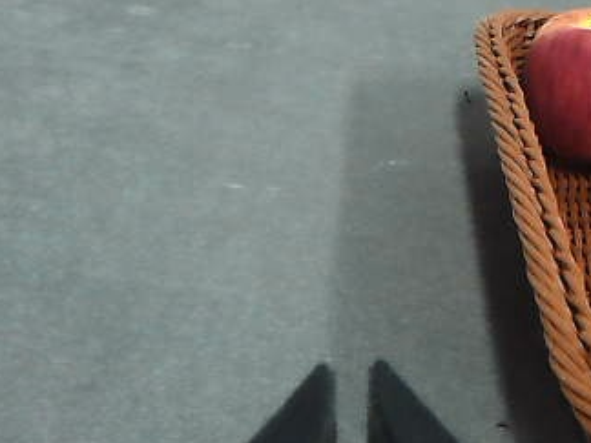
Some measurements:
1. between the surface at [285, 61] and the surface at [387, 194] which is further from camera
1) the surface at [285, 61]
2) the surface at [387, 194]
1) the surface at [285, 61]
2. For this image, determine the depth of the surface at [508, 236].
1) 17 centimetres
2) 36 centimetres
2) 36 centimetres
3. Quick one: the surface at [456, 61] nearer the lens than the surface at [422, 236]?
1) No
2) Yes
1) No
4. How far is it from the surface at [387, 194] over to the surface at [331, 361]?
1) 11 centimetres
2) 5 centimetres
1) 11 centimetres
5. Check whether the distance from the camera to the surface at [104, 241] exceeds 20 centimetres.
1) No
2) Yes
2) Yes
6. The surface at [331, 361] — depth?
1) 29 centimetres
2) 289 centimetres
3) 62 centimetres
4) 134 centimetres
1) 29 centimetres
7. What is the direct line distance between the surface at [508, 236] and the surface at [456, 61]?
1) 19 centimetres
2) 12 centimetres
1) 19 centimetres
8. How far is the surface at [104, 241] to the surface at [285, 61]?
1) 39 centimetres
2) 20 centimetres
2) 20 centimetres
